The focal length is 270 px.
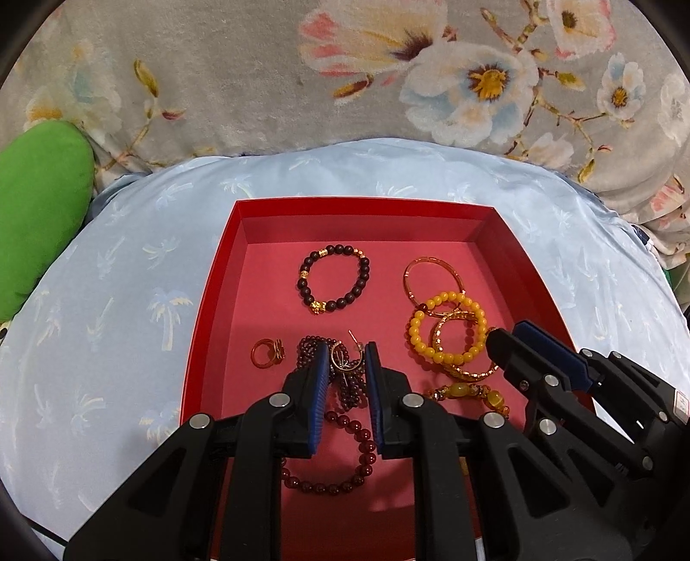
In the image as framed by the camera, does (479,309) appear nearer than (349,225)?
Yes

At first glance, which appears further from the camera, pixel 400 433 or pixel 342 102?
pixel 342 102

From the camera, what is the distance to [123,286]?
0.616 ft

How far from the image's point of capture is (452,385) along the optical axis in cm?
15.8

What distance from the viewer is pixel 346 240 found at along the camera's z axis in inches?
9.54

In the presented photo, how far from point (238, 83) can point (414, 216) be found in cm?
28.3

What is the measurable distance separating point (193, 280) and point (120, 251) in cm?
12.1

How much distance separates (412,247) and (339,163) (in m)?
0.142

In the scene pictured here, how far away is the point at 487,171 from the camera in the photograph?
306mm

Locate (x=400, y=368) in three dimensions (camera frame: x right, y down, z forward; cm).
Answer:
(3.8, 6.0, 17.2)

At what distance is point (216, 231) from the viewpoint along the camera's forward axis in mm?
233

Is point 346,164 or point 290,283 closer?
point 290,283

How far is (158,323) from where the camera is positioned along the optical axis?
17.2 centimetres

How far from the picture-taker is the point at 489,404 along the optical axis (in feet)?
0.495

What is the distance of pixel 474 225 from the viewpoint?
0.239 meters

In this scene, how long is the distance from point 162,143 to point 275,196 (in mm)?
246

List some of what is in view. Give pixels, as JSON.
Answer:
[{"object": "hoop earring", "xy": [341, 362]}, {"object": "small red-gold ring", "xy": [268, 353]}, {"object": "dark beaded bracelet", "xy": [334, 278]}, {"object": "red bead strand", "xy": [340, 465]}, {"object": "yellow bead bracelet", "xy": [446, 327]}, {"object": "amber bead bracelet", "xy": [469, 393]}]

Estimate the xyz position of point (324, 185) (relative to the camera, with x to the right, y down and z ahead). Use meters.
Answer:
(-0.023, -0.104, 0.279)
